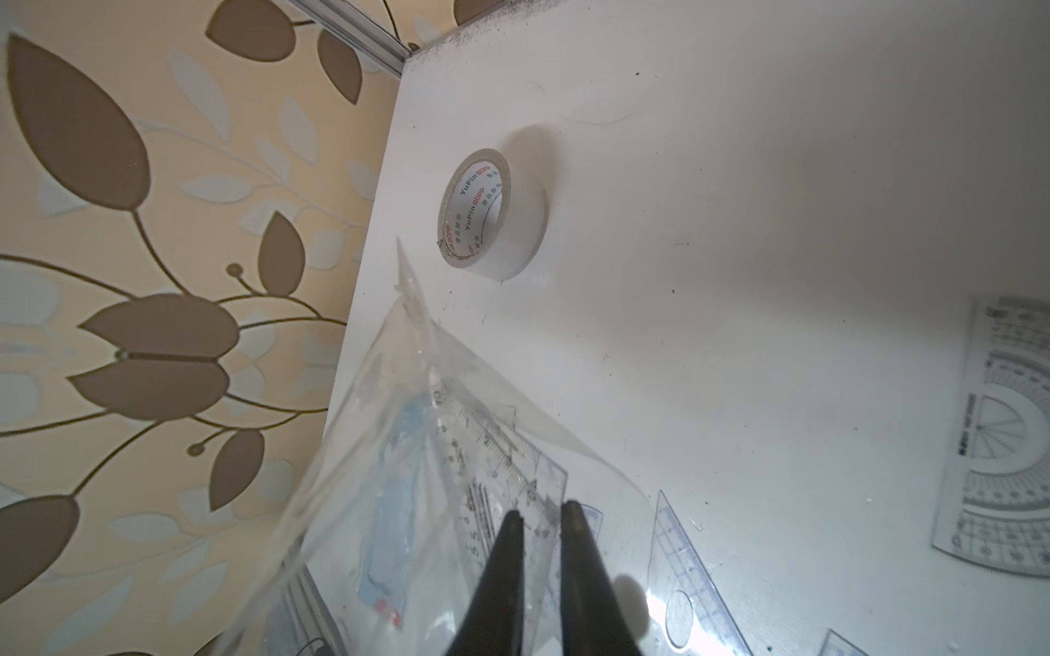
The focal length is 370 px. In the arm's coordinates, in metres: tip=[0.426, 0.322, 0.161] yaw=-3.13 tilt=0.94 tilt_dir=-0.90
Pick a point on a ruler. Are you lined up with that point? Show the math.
Ruler: pixel (687, 607)
Spot straight below the gripper: (707, 468)
Gap right in the picture ≈ -0.018 m
Gap up in the picture ≈ -0.070 m
Picture right, in the arm's axes = (cos(yaw), sin(yaw)) = (cos(-3.13), sin(-3.13)) = (-1.000, -0.012)
Picture up, in the arm's axes = (-sin(yaw), cos(yaw)) = (0.012, -1.000)
Move = gap right × picture right + gap up × picture up = -0.018 × (-1.000, -0.012) + (-0.070) × (0.012, -1.000) = (0.017, 0.070) m
Goal = tip + move = (0.426, 0.322) + (0.017, 0.070) = (0.443, 0.392) m
Length of the move = √(0.017² + 0.070²) = 0.072 m
Lined up (within 0.02 m)? 0.072 ≥ 0.02, so no
